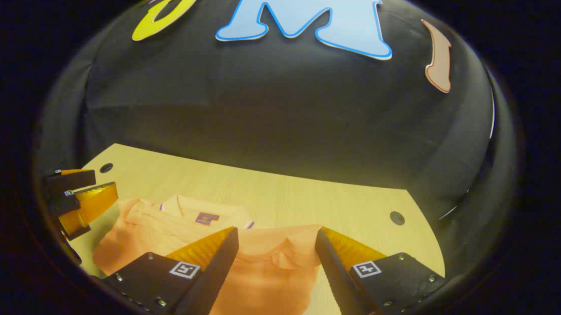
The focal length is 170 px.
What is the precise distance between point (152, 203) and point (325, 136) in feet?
1.305

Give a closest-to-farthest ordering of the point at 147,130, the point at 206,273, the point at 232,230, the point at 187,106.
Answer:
the point at 206,273 → the point at 232,230 → the point at 187,106 → the point at 147,130

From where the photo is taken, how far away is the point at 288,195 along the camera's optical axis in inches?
13.57

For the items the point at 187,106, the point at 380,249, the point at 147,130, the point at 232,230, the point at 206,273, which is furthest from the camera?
the point at 147,130

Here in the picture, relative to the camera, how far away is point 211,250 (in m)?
0.089

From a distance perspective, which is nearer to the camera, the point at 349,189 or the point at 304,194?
the point at 304,194

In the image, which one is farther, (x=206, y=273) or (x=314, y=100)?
(x=314, y=100)

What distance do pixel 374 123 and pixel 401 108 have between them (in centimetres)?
9.0

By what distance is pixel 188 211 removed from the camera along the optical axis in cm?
24.3

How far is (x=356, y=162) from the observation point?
0.375m

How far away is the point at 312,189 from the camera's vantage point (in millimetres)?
375

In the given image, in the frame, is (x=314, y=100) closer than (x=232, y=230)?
No

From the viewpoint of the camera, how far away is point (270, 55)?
0.245 meters

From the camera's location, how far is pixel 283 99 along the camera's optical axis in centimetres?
29.6

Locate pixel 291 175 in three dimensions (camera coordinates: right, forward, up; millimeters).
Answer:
(27, 406, -53)

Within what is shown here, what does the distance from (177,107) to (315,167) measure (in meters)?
0.374

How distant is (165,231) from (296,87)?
0.379 metres

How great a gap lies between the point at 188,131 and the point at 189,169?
10.7 cm

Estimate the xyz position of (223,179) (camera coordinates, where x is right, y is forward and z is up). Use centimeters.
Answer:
(-13.1, 35.1, -5.8)

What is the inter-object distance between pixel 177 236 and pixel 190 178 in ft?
0.554

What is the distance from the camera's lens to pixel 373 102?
0.931 feet

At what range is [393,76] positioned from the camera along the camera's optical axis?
240 mm

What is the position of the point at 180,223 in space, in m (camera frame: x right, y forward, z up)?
(-0.170, 0.213, -0.126)
